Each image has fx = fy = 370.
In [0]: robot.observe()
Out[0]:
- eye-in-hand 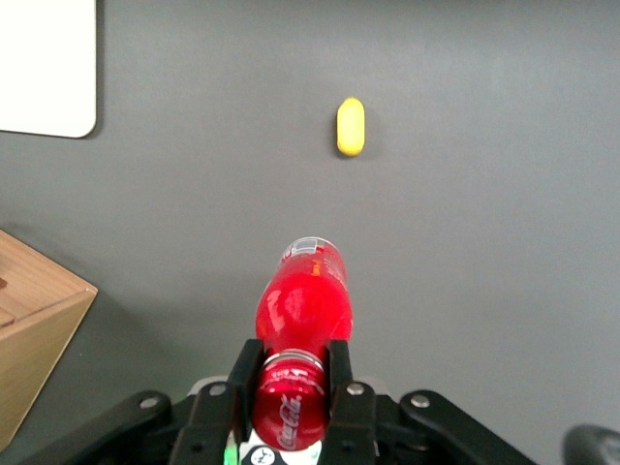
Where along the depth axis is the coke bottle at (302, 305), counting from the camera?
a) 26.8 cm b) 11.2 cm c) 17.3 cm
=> c) 17.3 cm
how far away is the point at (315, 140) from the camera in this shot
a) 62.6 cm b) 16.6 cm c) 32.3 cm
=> a) 62.6 cm
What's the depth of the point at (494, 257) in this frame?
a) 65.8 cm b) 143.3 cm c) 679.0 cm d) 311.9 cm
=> a) 65.8 cm
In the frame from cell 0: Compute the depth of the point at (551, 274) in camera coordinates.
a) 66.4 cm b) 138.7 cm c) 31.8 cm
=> a) 66.4 cm
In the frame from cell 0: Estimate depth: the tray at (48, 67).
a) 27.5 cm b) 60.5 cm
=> b) 60.5 cm
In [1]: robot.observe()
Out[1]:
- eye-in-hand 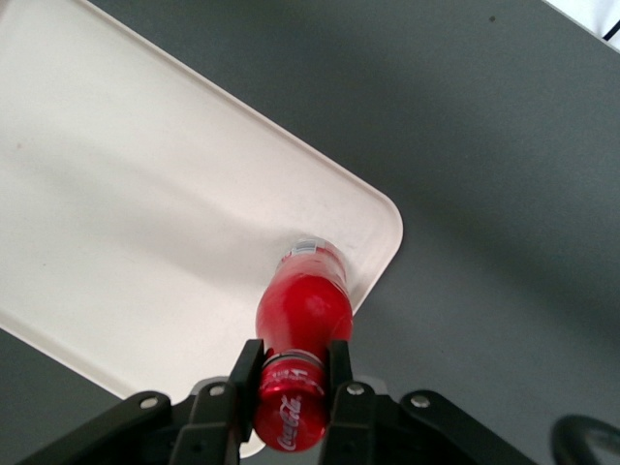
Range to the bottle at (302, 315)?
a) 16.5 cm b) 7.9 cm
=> a) 16.5 cm
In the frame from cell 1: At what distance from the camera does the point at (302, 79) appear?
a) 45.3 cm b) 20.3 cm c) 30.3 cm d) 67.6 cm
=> c) 30.3 cm
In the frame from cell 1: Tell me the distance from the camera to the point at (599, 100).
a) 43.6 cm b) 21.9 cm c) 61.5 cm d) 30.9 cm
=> d) 30.9 cm
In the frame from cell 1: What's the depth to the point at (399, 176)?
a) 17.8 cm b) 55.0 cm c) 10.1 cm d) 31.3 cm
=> d) 31.3 cm
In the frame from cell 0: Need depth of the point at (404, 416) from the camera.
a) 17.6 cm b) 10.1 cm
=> b) 10.1 cm
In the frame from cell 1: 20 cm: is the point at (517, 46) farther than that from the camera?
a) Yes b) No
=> a) Yes
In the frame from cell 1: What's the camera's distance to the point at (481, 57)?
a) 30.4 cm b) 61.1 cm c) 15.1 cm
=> a) 30.4 cm
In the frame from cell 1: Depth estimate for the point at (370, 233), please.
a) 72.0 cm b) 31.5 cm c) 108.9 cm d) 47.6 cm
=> b) 31.5 cm
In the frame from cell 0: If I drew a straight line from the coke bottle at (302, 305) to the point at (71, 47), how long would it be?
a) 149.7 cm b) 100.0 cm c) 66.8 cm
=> c) 66.8 cm
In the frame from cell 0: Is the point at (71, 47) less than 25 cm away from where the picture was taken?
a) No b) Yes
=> a) No
